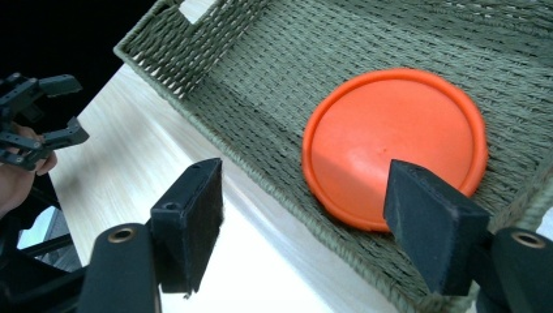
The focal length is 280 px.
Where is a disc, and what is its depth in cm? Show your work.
Pixel: (395, 146)
Edge pixels: (306, 182), (477, 109)
Span in pixels = sqrt((477 - 306)^2 + (182 - 109)^2) = 186 px
True span ≈ 15.1 cm
Depth = focal length * true span / span in pixels = 280 * 15.1 / 186 = 22.7 cm
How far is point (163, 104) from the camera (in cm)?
44.4
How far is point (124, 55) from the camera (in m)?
0.310
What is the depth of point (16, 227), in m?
0.439
